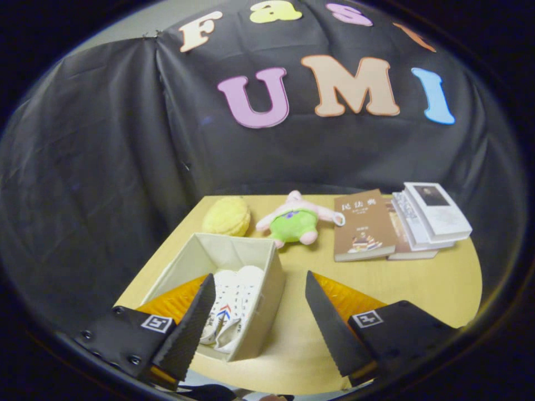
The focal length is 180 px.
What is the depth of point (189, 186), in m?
1.030
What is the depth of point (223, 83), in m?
0.657
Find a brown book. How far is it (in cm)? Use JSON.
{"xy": [364, 225], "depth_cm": 45.6}
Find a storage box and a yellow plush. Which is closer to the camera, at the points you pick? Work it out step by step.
Storage box: at (268, 278), depth ~ 29.6 cm
Yellow plush: at (227, 216), depth ~ 58.0 cm
Depths: 29.6 < 58.0
Answer: storage box
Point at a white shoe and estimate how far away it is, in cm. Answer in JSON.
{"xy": [239, 302], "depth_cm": 38.0}
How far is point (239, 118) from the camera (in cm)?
76.4
